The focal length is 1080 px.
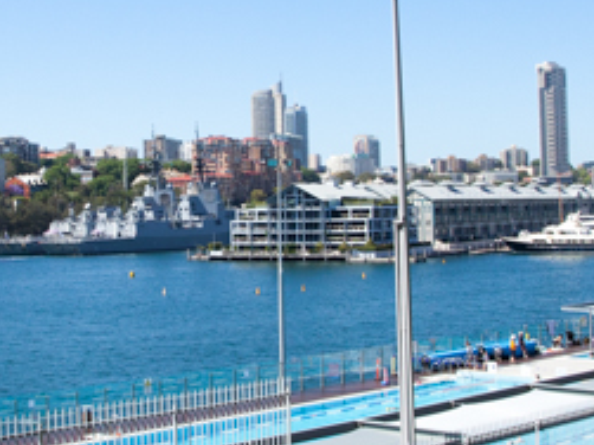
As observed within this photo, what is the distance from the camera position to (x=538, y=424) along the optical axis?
44.9ft

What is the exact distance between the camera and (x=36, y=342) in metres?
53.3

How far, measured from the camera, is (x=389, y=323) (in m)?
63.0

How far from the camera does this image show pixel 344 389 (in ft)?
87.0

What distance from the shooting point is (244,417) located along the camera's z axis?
17213mm

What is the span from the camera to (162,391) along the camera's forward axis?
3314cm

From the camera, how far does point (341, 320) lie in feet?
213

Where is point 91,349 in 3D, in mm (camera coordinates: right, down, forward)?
(-9738, 5940, 50707)

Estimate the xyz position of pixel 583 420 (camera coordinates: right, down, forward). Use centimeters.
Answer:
(364, 252, 1469)

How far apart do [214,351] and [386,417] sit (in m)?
31.3

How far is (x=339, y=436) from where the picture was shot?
18100 mm

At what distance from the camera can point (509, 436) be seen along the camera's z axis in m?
13.8

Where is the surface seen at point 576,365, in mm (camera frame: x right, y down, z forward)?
(6823, 3503, 28126)
